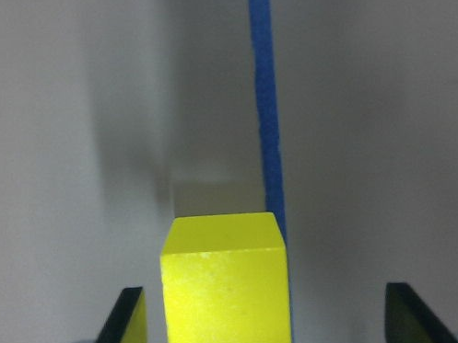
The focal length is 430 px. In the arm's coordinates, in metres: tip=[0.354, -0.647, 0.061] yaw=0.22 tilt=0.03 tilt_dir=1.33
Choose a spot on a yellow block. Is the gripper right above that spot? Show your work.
Yellow block: at (224, 262)
Where the gripper would land: (260, 283)
Offset right in the picture ~ -0.014 m
Offset up in the picture ~ 0.009 m
Picture right, in the arm's axes = (cos(yaw), sin(yaw)) = (cos(0.22), sin(0.22)) = (0.976, 0.218)
Picture up, in the arm's axes = (-sin(yaw), cos(yaw)) = (-0.218, 0.976)
Move = offset right * picture right + offset up * picture up = -0.014 * (0.976, 0.218) + 0.009 * (-0.218, 0.976) = (-0.016, 0.006) m
Goal = tip + move = (0.354, -0.647) + (-0.016, 0.006) = (0.338, -0.641) m
Distance to move = sqrt((-0.016)**2 + 0.006**2) = 0.017 m
Lined up (within 0.02 m)? 0.017 < 0.02, so yes
